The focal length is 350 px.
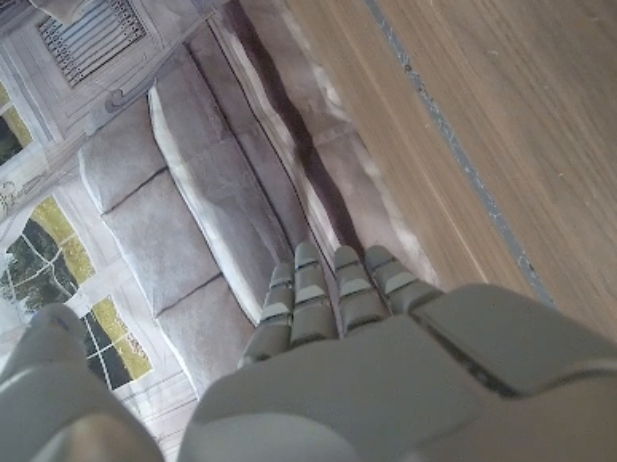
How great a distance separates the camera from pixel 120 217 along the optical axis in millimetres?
574

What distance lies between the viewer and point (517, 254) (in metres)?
0.332

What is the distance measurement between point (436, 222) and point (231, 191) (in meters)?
0.304

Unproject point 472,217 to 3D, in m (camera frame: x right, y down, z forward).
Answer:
(0.161, -0.011, 0.377)

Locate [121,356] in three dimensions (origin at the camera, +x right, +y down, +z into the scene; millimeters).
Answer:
(-340, 209, 597)

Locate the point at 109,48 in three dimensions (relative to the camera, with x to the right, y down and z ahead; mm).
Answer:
(-397, -331, 690)

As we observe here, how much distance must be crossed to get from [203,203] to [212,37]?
0.267 m

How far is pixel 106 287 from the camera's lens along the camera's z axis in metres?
0.582

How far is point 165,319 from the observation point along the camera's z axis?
56.3cm

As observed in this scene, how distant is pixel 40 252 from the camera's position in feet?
2.040

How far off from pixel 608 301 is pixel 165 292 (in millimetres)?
540

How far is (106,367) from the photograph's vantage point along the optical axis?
0.622 metres

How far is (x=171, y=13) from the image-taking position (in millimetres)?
692

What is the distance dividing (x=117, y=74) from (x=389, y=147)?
549 millimetres

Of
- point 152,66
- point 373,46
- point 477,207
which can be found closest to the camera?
point 477,207

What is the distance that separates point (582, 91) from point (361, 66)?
30.4cm

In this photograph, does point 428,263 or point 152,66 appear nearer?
point 428,263

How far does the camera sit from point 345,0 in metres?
0.426

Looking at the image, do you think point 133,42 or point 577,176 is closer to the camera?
point 577,176

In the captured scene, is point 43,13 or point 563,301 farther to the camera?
point 43,13

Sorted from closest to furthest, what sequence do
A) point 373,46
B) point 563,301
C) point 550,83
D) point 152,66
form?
point 550,83 < point 563,301 < point 373,46 < point 152,66

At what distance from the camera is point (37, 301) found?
64.7 centimetres

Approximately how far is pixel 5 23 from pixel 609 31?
0.961m
